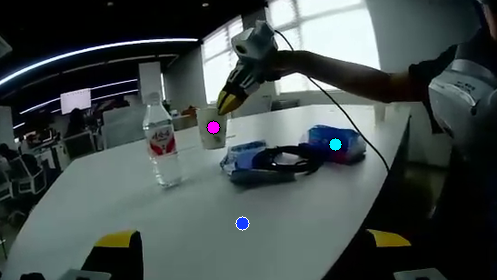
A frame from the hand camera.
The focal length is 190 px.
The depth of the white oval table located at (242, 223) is 21.3 cm.
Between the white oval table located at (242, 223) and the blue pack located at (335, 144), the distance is 25.3 cm.
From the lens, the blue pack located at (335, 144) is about 37.0 cm away.
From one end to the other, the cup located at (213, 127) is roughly 9.4 cm.
